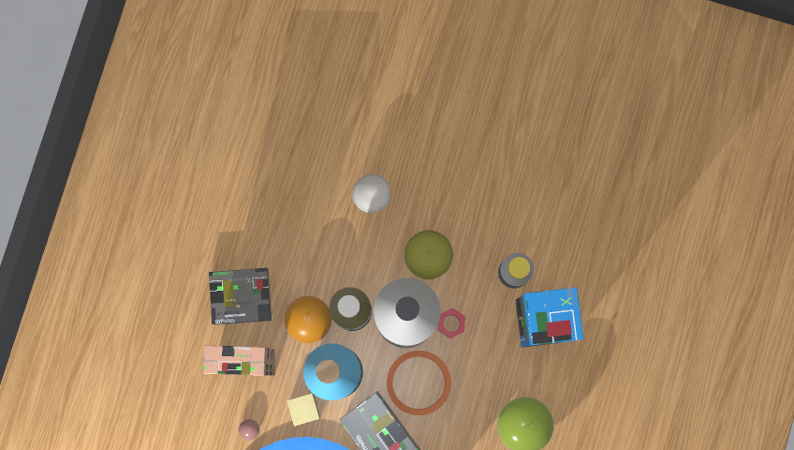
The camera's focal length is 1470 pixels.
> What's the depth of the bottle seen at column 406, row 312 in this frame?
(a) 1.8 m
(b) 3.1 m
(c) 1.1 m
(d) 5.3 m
(a)
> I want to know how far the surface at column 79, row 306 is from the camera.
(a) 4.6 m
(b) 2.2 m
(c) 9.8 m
(b)
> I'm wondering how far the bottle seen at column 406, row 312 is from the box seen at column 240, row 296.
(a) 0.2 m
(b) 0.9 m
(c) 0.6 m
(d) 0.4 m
(d)
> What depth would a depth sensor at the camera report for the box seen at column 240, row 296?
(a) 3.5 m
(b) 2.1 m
(b)
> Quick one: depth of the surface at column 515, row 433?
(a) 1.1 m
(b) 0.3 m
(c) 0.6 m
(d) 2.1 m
(d)
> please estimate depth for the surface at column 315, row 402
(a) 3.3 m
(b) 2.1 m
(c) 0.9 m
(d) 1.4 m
(b)
